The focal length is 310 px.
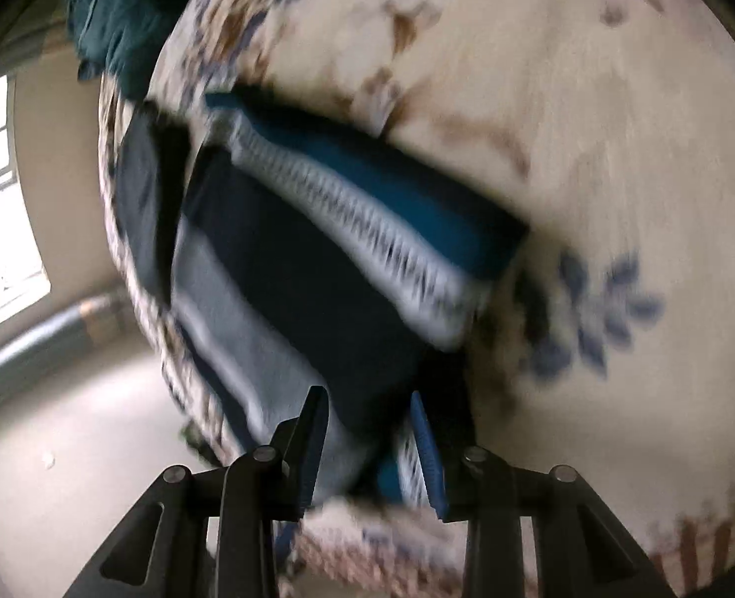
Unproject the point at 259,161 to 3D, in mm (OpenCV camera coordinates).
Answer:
(-59, -77, 149)

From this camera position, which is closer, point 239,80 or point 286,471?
point 286,471

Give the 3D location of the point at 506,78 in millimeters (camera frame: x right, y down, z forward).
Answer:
(53, -86, 86)

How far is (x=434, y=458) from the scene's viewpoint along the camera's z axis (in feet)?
0.246

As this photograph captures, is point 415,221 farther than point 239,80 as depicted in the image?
No

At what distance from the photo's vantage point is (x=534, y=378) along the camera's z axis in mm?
122

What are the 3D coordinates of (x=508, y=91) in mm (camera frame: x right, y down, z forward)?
(53, -81, 88)

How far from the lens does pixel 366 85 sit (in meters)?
0.127

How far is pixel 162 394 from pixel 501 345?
2.381m

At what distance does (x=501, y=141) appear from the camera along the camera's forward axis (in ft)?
0.326

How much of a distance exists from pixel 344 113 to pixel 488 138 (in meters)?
0.079

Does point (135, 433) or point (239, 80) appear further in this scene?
point (135, 433)

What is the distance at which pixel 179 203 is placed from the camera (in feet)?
1.077

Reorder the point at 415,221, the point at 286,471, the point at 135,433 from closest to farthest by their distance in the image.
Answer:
the point at 286,471, the point at 415,221, the point at 135,433

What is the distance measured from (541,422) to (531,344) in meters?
0.044

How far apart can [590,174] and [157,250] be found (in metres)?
0.464

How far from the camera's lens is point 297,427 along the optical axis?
8.8cm

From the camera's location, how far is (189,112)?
0.250m

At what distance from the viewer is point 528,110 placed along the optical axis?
0.087 m

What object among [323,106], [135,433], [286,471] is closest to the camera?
[286,471]

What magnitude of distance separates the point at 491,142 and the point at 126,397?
98.68 inches

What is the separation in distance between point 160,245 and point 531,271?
17.07 inches

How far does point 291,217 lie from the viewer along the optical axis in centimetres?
14.2
